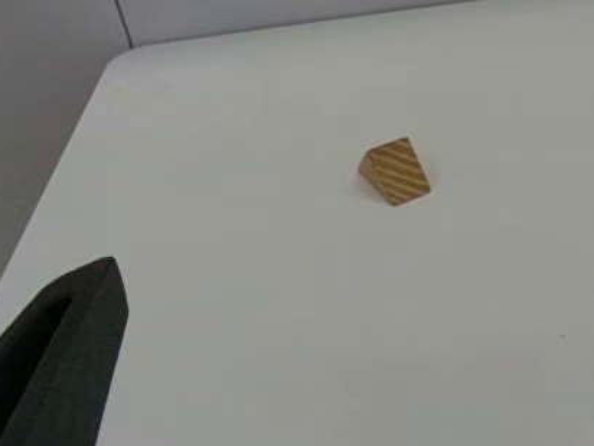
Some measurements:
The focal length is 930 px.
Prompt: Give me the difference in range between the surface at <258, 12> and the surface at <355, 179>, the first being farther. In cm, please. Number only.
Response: 19.1

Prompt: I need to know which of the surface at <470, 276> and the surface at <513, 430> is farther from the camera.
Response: surface at <470, 276>

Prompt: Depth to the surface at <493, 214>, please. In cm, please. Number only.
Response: 49.0

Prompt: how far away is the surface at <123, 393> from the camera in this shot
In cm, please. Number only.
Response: 43.4

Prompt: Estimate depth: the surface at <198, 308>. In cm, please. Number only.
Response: 47.5

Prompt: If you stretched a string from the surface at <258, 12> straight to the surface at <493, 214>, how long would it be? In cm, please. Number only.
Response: 31.6

